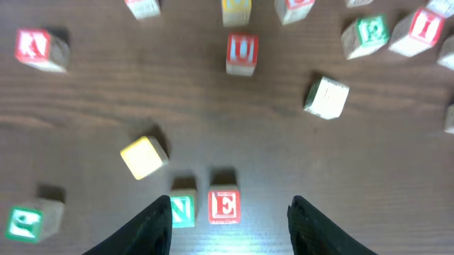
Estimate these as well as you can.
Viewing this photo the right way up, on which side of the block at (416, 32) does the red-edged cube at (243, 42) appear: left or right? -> Left
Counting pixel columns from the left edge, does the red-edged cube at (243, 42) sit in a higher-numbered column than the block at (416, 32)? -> No
